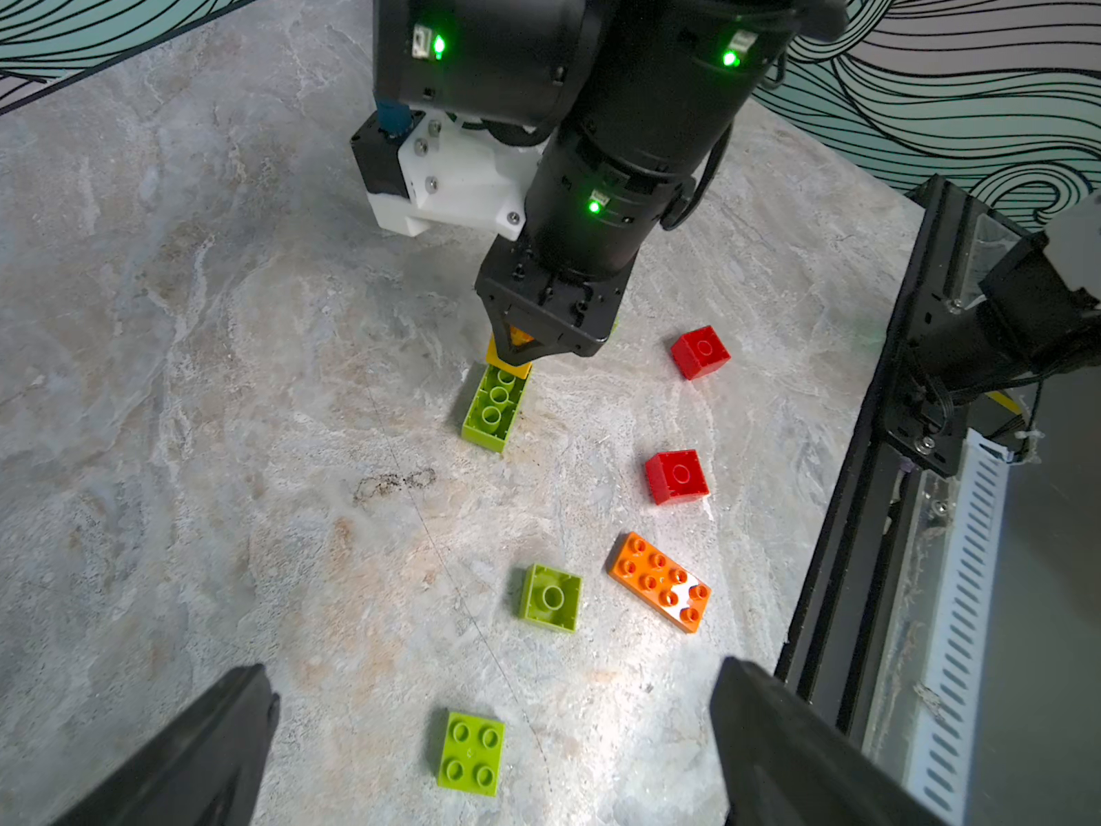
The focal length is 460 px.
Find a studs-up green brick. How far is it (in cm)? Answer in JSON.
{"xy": [473, 744], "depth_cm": 25.8}
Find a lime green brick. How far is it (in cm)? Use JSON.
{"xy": [496, 402], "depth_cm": 33.7}
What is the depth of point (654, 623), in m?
0.308
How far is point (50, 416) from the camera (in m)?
0.294
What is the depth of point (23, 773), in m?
0.228
